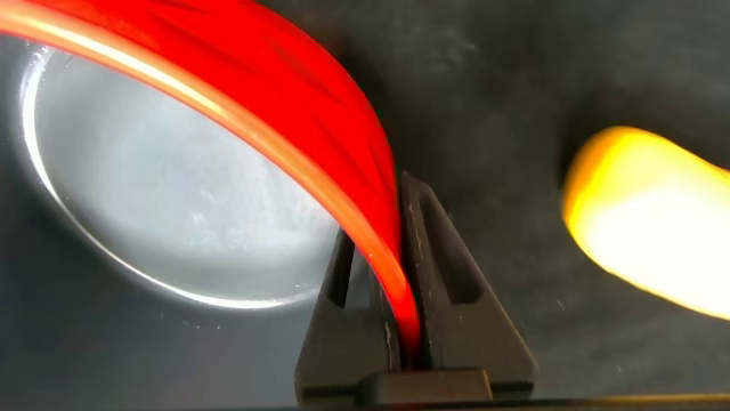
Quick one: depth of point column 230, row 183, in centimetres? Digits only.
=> 12.7
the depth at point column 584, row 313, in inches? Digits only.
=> 8.6
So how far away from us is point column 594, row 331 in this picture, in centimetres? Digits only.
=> 22.6
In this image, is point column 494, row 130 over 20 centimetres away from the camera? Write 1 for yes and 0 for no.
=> 0
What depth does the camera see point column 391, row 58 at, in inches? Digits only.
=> 5.5
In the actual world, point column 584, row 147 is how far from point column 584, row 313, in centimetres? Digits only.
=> 12.0
